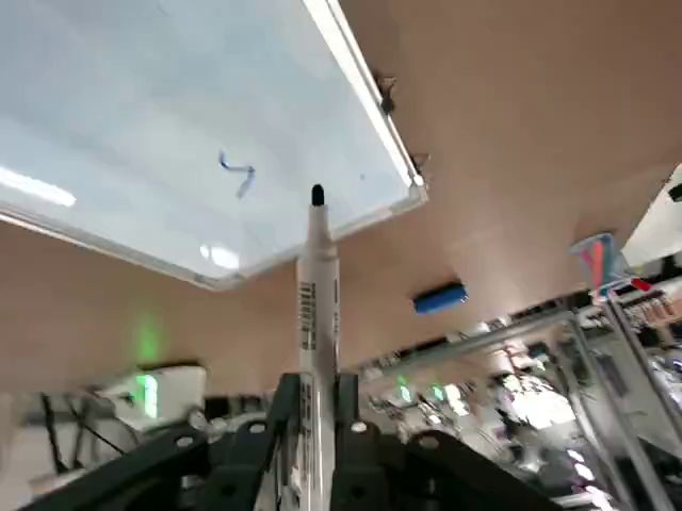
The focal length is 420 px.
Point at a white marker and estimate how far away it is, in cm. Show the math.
Location: (318, 261)
Opposite edges: (299, 347), (337, 347)
Size in pixels = 337 - 299 = 38 px
True size ≈ 1.3 cm
Depth = focal length * true size / size in pixels = 420 * 1.3 / 38 = 14.4 cm
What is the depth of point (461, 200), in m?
0.514
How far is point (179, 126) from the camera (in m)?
0.281
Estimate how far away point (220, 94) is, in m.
0.266
